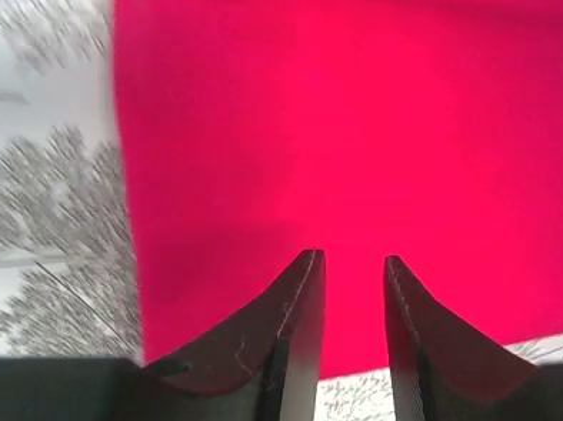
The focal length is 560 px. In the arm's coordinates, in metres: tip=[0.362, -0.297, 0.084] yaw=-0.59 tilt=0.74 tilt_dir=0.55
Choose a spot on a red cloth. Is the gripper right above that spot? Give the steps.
Red cloth: pixel (427, 57)
Where the gripper would land: (293, 216)
Gap right in the image: about 0.051 m
Gap up in the image: about 0.056 m
Image right, in the arm's axes = (cos(yaw), sin(yaw)) = (cos(-0.59), sin(-0.59)) = (0.831, -0.556)
Image up, in the arm's axes = (-sin(yaw), cos(yaw)) = (0.556, 0.831)
Move = gap right * image right + gap up * image up = 0.051 * (0.831, -0.556) + 0.056 * (0.556, 0.831) = (0.074, 0.018) m
New position = tip + move = (0.362, -0.297) + (0.074, 0.018) = (0.436, -0.279) m
Length of the move = sqrt(0.074^2 + 0.018^2) = 0.076 m
Lined up (within 0.02 m)? 0.076 >= 0.02, so no
